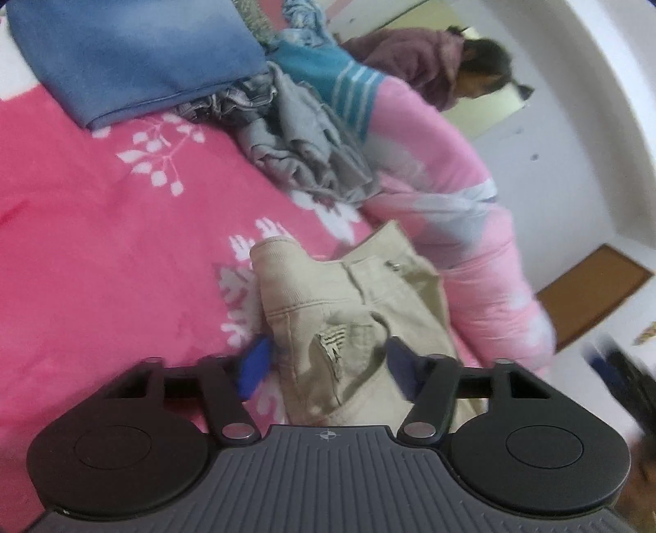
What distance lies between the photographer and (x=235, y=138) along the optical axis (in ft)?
0.982

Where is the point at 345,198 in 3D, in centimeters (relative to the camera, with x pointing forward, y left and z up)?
(50.8, -2.7, 12.0)

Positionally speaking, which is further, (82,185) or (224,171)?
(224,171)

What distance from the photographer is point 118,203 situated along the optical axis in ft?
0.429

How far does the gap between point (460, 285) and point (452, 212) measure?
16.5 cm

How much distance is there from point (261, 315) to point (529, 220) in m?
2.858

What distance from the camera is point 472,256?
1.939 feet

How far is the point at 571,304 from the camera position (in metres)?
2.004

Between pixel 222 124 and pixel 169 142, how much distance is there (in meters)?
0.101

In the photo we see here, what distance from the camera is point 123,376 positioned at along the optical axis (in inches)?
3.03

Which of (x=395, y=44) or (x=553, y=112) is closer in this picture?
(x=395, y=44)

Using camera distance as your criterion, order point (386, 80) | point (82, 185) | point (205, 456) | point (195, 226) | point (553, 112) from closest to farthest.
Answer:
point (205, 456) < point (82, 185) < point (195, 226) < point (386, 80) < point (553, 112)

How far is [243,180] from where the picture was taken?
0.265m

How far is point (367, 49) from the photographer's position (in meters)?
0.711

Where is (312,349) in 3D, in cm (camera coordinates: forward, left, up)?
(14.7, 0.8, -3.9)

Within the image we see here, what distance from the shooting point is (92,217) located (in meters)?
0.112

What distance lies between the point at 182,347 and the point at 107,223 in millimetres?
70

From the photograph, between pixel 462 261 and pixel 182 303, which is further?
pixel 462 261

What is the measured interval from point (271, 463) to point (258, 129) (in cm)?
31.7

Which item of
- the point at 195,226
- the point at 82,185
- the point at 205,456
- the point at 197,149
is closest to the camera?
the point at 205,456

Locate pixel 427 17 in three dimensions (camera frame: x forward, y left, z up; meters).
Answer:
(1.540, -0.694, 1.781)

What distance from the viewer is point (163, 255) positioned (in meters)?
0.142

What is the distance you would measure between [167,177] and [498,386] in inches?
8.27
